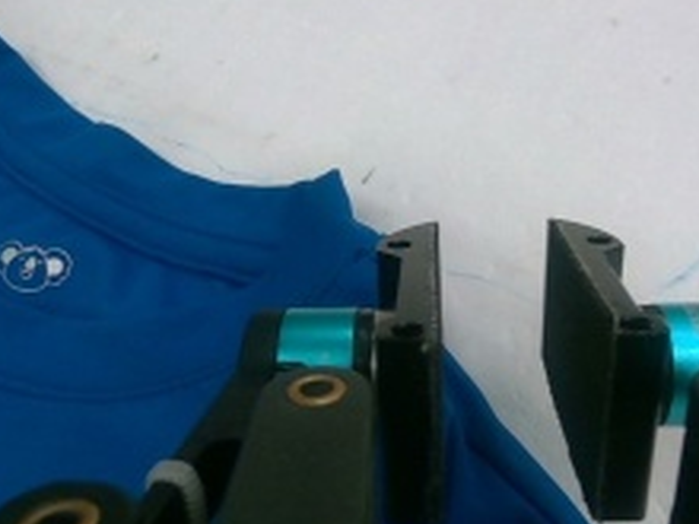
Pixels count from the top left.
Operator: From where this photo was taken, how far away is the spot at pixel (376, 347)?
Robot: 3.0 inches.
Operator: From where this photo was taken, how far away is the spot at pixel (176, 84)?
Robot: 7.4 inches.
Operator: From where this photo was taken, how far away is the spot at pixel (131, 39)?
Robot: 7.9 inches.
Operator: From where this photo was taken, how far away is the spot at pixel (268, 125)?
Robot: 6.8 inches.
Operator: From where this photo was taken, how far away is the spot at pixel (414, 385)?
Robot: 3.0 inches.
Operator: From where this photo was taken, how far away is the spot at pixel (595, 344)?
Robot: 3.2 inches.
